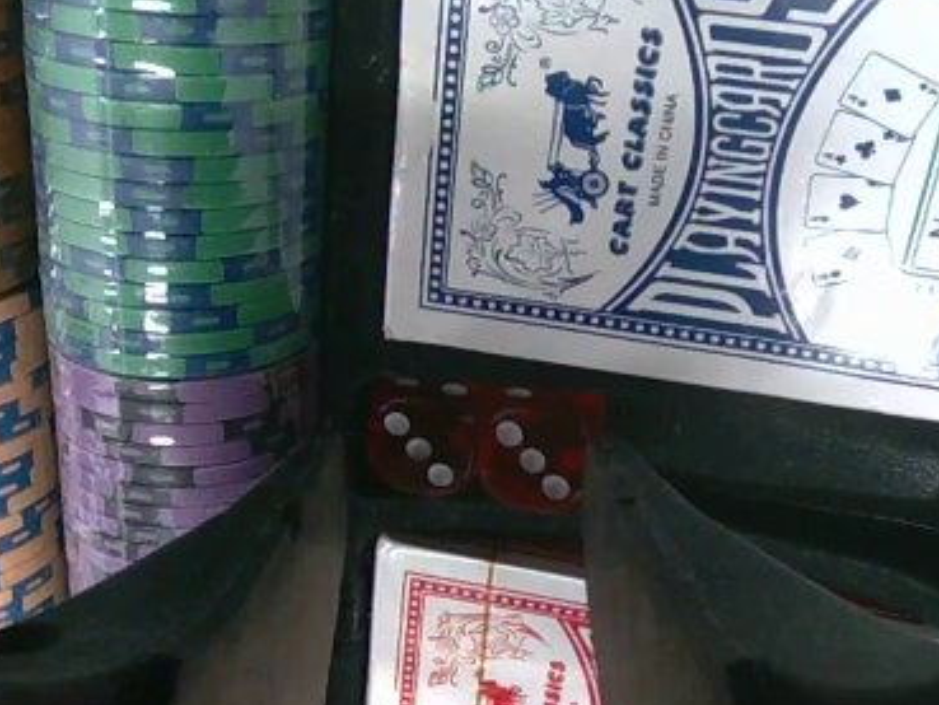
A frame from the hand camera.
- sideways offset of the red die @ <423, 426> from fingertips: 0.6 cm left.
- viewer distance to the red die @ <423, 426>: 15.3 cm.
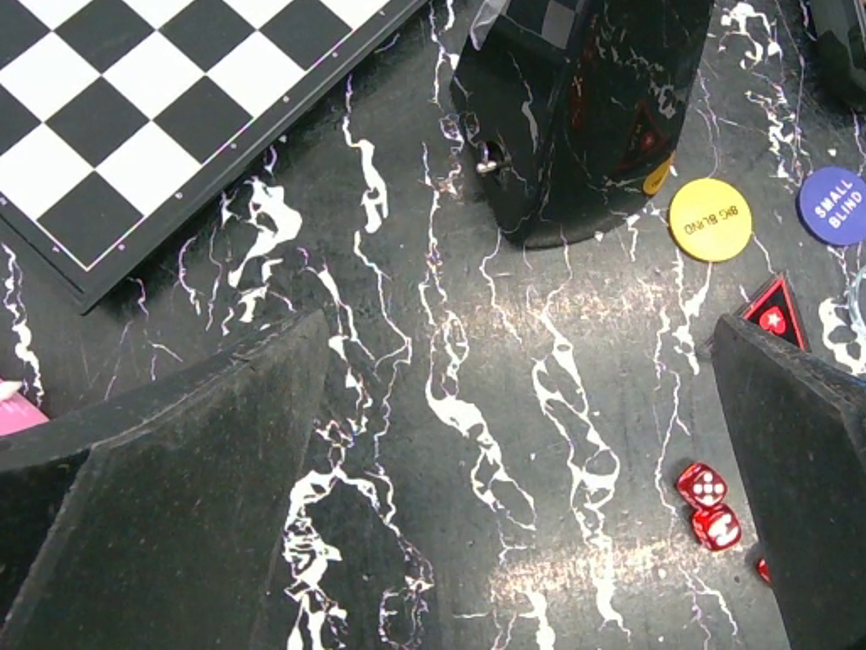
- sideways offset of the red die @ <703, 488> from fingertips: 8.8 cm right.
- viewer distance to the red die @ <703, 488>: 32.5 cm.
